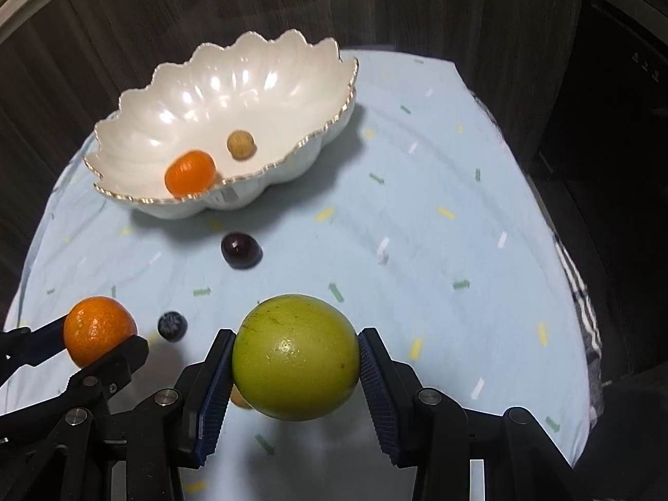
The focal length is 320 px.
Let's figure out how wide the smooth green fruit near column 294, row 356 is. 4.3 cm
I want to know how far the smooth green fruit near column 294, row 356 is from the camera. 9.5 cm
